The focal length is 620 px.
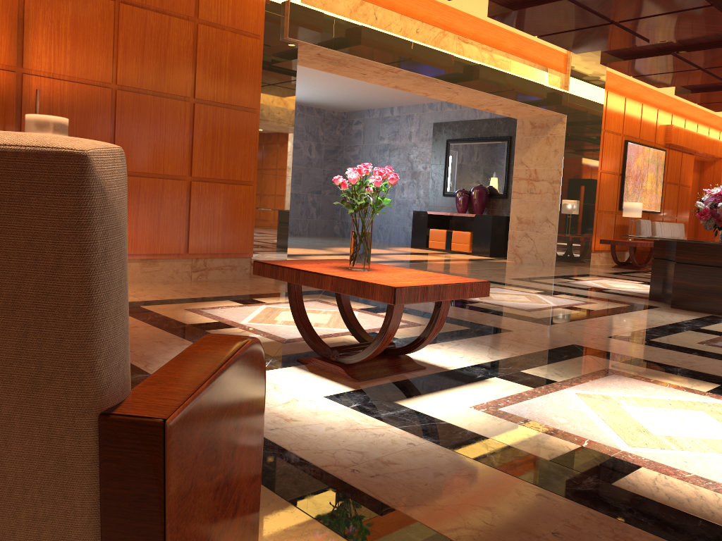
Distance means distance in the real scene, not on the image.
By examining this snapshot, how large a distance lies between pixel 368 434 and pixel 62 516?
1.62m

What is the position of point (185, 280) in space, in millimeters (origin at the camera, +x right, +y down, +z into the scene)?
(-1845, 369, 6551)

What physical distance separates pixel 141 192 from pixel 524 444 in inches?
188

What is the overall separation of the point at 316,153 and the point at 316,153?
0.10ft

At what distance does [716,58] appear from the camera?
888cm

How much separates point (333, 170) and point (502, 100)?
7.93 meters

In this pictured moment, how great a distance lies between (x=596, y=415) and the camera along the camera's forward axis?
2845 mm

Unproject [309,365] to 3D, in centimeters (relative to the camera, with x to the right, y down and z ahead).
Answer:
(-28, 66, 344)

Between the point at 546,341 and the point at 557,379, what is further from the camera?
the point at 546,341

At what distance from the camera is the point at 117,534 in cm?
92

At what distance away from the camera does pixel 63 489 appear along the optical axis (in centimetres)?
92

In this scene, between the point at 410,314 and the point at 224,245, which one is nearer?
the point at 410,314

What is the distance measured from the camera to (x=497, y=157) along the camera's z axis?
44.4 ft

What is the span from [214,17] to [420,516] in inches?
231

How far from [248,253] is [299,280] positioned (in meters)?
3.79

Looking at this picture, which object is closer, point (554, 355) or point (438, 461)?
point (438, 461)

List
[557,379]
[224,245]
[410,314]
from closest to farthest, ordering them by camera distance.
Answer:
[557,379]
[410,314]
[224,245]

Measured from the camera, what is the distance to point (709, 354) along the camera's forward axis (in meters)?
4.36

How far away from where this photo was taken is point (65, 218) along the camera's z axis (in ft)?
2.76

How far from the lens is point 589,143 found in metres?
11.8

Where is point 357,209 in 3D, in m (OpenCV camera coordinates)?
(-0.02, -0.19, 3.38)

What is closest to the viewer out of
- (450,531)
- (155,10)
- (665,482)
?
(450,531)

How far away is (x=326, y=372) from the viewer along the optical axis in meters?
3.30
